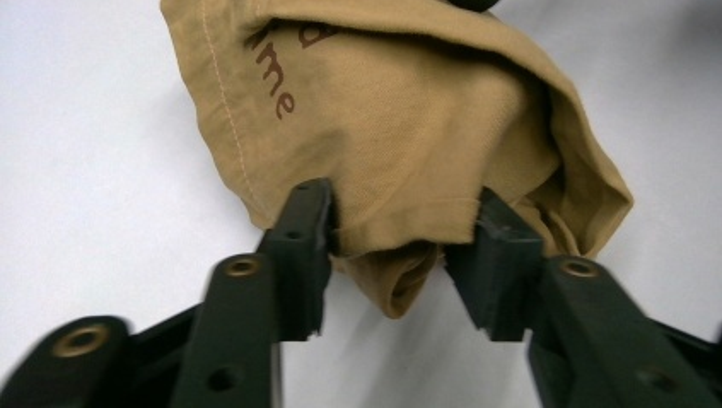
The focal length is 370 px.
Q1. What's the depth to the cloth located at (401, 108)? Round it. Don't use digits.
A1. four inches

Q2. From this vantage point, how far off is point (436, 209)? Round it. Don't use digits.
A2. three inches

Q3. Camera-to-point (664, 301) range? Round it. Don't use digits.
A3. five inches

